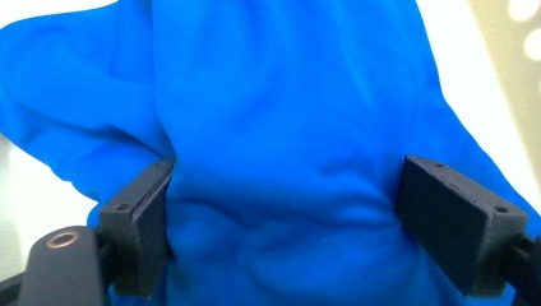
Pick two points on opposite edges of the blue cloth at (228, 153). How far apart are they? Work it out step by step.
Physical size ~ 14.4 cm
Opposite edges: (29, 153), (484, 153)
Size in the image = 484 - 29 = 455 px
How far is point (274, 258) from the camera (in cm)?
7.6
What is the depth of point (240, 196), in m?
0.07
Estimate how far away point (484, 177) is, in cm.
8.3
